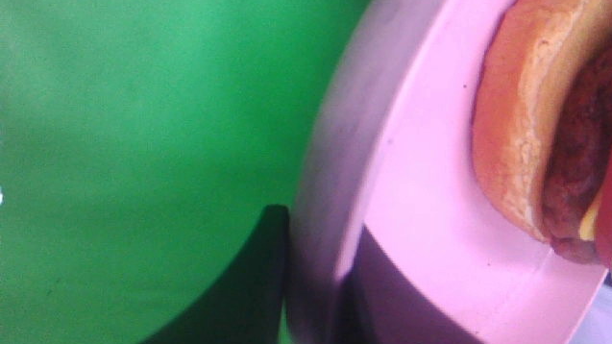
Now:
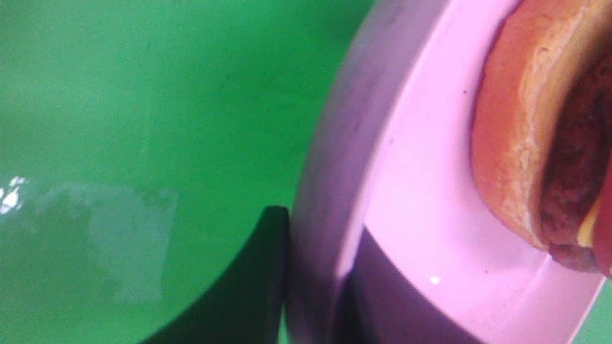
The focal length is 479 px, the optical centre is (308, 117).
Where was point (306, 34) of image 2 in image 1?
[180, 230]
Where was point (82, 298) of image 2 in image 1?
out of view
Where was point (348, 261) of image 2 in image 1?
moved
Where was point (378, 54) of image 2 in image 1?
moved
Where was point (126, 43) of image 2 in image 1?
out of view
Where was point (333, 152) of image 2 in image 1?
moved
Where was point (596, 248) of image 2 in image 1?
moved
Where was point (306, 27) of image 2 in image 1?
[179, 222]
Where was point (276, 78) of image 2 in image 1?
[130, 288]
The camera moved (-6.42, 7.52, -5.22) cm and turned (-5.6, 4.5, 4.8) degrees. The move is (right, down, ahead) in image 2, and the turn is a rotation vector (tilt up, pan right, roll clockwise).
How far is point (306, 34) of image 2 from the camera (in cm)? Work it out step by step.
Match in image 1: (180, 230)
Lens distortion: small
Without the rotation = (180, 230) rotated by (5.6, -4.5, -4.8) degrees = (150, 195)
Shift in y = 195 - 34 = 161 px
Pixels from centre = 195 - 117 = 78 px
Depth = (focal length * move down - pixels from centre * move ahead) / shift = (479 * 7.52 - 78 * (-5.22)) / 161 = (3602.08 - (-407.16)) / 161 = 4009.24 / 161 = 24.9 cm
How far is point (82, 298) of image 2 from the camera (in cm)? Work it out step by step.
Match in image 1: out of view, so can't triangulate
Depth ~ 21.1 cm
